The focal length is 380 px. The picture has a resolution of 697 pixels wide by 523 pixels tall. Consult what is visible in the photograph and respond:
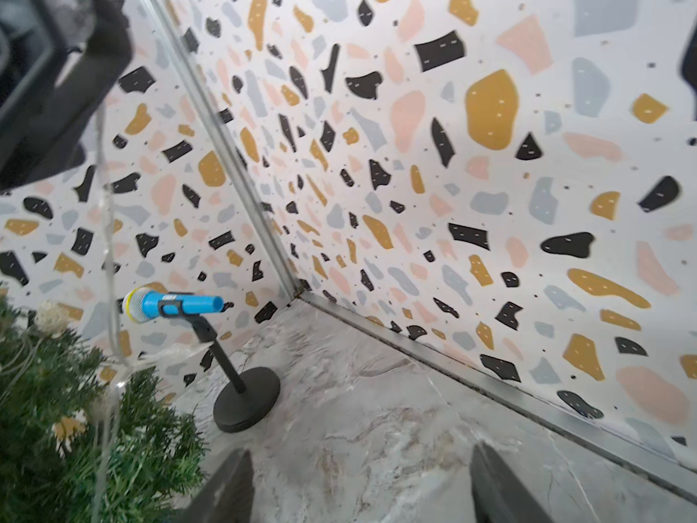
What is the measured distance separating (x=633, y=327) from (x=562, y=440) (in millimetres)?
148

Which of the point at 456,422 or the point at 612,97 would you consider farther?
the point at 456,422

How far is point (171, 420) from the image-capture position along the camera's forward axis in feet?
1.30

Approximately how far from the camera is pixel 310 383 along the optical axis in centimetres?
62.3

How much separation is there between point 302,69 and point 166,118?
356mm

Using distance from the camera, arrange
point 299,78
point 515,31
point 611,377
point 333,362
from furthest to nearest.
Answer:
point 333,362, point 299,78, point 611,377, point 515,31

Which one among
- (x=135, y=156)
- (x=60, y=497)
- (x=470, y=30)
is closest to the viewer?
(x=470, y=30)

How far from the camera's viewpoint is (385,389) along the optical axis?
0.55m

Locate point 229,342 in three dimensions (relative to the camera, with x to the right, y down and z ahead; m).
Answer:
(-0.262, 0.166, 0.850)

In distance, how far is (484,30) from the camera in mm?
299

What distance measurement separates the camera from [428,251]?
49.7 cm

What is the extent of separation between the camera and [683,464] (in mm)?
361

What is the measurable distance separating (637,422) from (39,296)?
2.838 feet

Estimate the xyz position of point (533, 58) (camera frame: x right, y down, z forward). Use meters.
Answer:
(0.143, -0.147, 0.282)

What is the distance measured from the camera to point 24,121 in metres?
0.10

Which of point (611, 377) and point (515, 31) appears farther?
point (611, 377)

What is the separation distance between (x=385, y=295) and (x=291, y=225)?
254 mm

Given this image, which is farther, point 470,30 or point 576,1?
point 470,30

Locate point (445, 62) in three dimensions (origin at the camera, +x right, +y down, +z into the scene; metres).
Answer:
(0.089, -0.170, 0.338)

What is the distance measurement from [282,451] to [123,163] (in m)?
0.54

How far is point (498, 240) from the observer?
15.72 inches

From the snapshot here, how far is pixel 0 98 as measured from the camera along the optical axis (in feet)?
0.32

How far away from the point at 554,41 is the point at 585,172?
0.318ft
